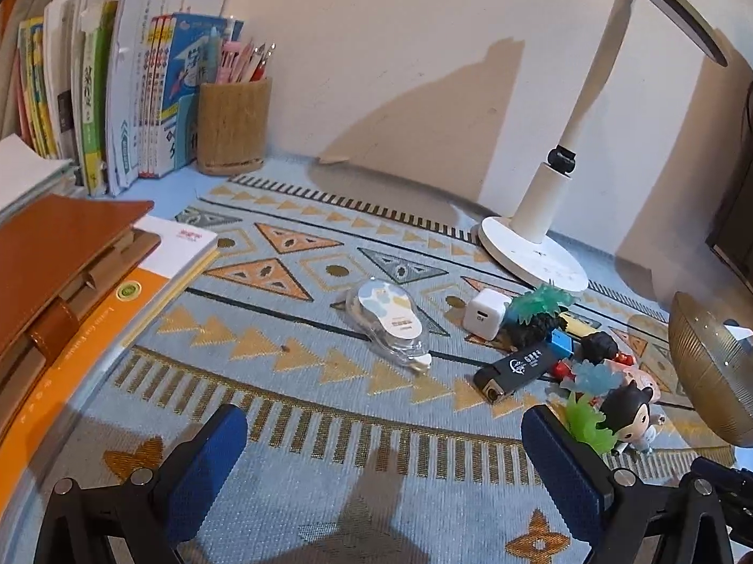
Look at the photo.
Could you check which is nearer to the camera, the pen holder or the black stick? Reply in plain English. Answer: The black stick.
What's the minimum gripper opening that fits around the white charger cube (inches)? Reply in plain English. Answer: 1.1 in wide.
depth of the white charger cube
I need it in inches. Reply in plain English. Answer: Close to 9.0 in.
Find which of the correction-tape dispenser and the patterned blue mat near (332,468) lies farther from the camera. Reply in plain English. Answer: The farther one is the correction-tape dispenser.
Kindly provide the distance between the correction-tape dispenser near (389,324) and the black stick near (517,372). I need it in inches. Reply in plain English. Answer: ~3.7 in
